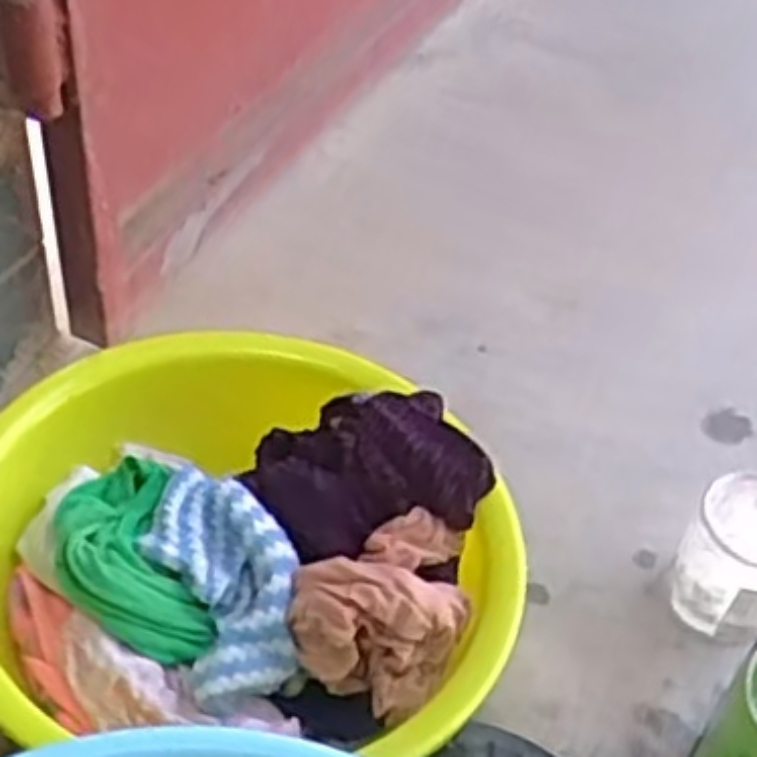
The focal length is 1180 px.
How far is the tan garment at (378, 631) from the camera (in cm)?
73.0
